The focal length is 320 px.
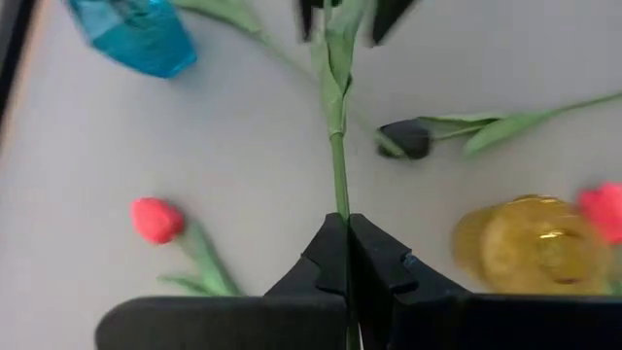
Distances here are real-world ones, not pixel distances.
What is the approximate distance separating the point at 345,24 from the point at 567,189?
10.03 inches

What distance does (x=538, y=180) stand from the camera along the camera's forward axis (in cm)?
27.1

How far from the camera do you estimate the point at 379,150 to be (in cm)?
27.6

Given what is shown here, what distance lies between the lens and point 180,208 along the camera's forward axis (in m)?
0.294

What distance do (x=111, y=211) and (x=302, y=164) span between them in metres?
0.189

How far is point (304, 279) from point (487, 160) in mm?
266

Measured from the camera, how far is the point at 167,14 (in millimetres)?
242

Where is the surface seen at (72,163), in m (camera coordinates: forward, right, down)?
(0.309, -0.239, -0.014)

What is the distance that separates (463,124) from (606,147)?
0.123 m

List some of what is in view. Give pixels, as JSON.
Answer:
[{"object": "bare stem", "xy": [339, 194]}, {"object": "green flower stem", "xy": [339, 166]}]

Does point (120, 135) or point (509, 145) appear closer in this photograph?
point (509, 145)

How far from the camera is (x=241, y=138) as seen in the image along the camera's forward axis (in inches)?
11.71

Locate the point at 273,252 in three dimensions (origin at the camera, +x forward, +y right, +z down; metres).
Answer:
(0.282, -0.036, 0.066)

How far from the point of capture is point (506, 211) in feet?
0.662

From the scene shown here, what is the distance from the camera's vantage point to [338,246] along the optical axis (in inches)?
3.06

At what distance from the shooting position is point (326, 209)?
0.283 m
